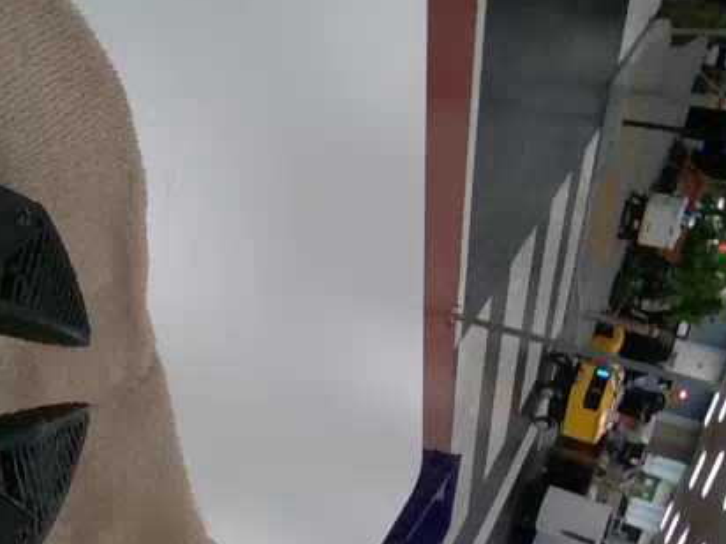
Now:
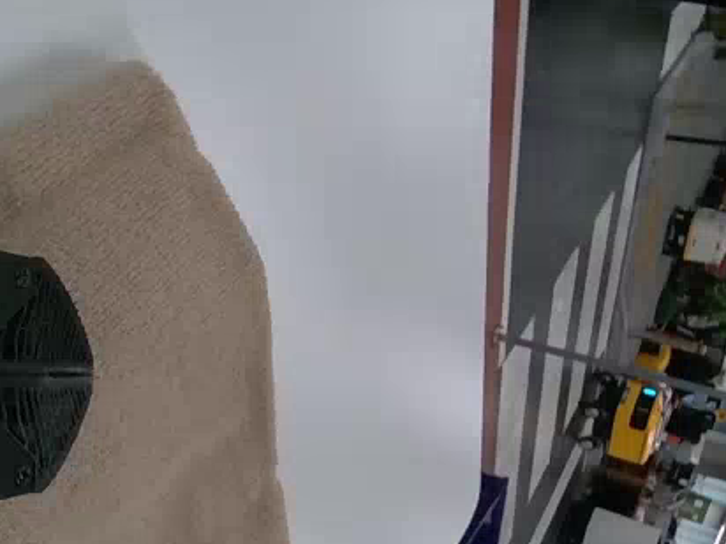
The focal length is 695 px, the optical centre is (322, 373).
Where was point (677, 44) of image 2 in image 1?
[635, 30]
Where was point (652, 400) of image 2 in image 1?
[605, 381]
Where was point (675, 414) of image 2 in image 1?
[627, 395]
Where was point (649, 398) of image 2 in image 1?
[602, 379]
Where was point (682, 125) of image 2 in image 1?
[639, 111]
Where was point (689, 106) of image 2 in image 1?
[646, 92]
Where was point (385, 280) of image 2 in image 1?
[311, 246]
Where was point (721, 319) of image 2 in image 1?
[673, 303]
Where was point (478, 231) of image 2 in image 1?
[413, 201]
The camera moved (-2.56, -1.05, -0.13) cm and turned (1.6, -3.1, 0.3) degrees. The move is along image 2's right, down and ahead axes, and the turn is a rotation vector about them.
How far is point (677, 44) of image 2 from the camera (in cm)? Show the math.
Same point in image 1: (635, 30)
Lens distortion: small
Corrected for the turn = (635, 30) rotated by (-1.6, 3.1, -0.3) degrees = (675, 43)
Parallax in x = 675 - 677 = -2 px, too small to triangulate
Depth by eye ≈ 619.7 cm
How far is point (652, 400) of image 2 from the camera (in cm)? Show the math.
Same point in image 1: (605, 381)
Lens distortion: small
Corrected for the turn = (605, 381) rotated by (-1.6, 3.1, -0.3) degrees = (650, 399)
Parallax in x = 650 - 652 = -2 px, too small to triangulate
Depth by eye ≈ 692.2 cm
